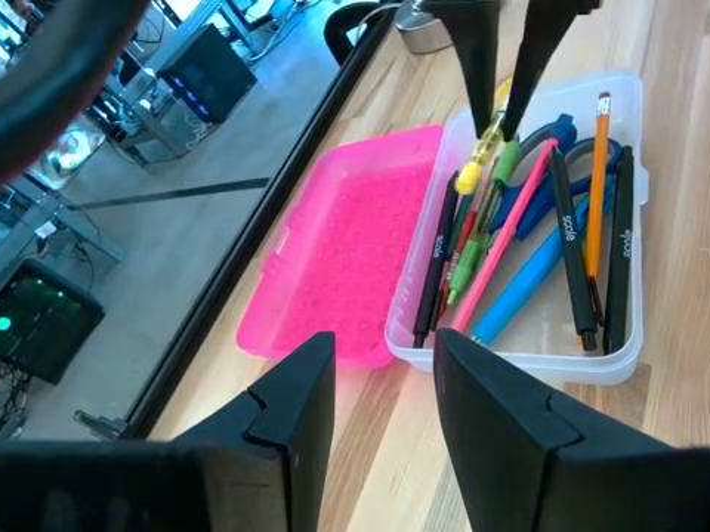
the spot at pixel (46,265) range from camera (m) = 2.62
d_depth(the spot at pixel (148,330), the spot at pixel (376,31)) (m) = 1.52
camera depth of the spot at pixel (249,116) (m) = 3.11
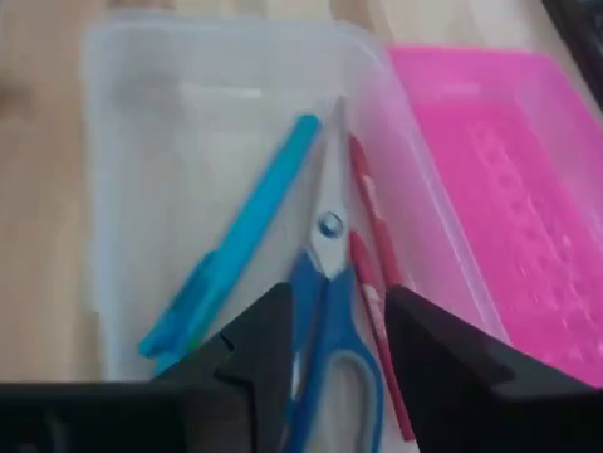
the spot at pixel (50,53) range from camera (m) = 0.19
d_depth(the spot at pixel (240,189), the spot at pixel (58,224)) (m) = 0.03
camera depth of the spot at pixel (293,185) (m) = 0.19
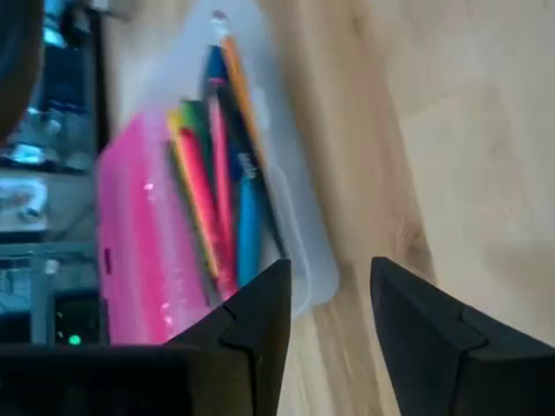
the spot at pixel (522,180) range from camera (m) = 0.13
d_depth(the spot at pixel (371,87), the spot at pixel (501,191)) (m) = 0.05
camera depth of the spot at pixel (7,264) (m) = 2.67
